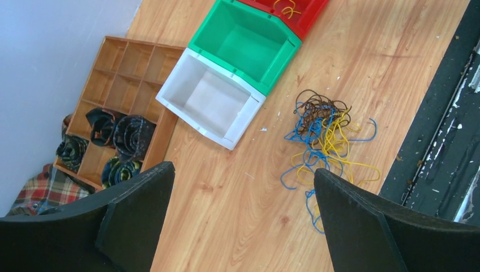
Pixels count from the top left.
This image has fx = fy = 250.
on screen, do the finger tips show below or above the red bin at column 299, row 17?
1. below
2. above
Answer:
1. below
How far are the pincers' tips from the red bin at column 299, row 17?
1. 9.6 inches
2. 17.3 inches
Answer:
2. 17.3 inches
